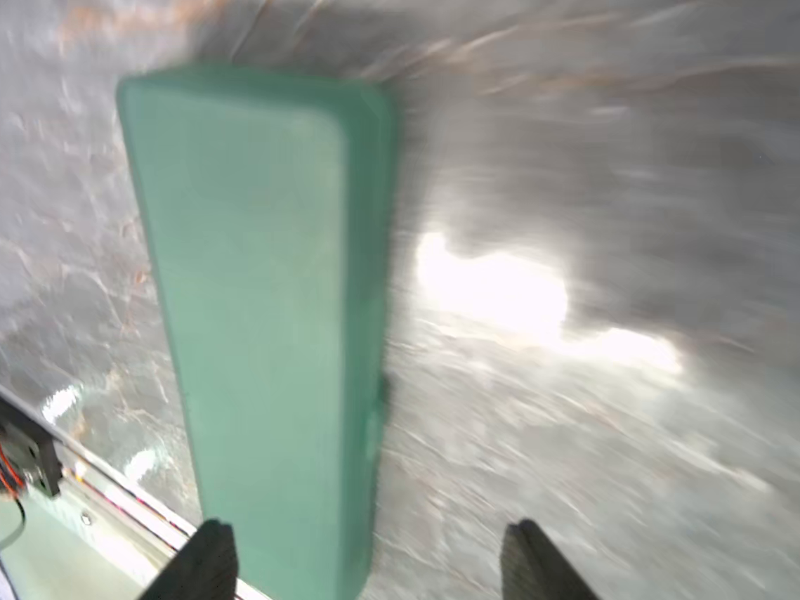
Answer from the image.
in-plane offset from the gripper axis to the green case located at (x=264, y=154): 0.9 in left and 2.6 in up
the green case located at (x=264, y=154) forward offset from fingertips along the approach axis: 1.7 in
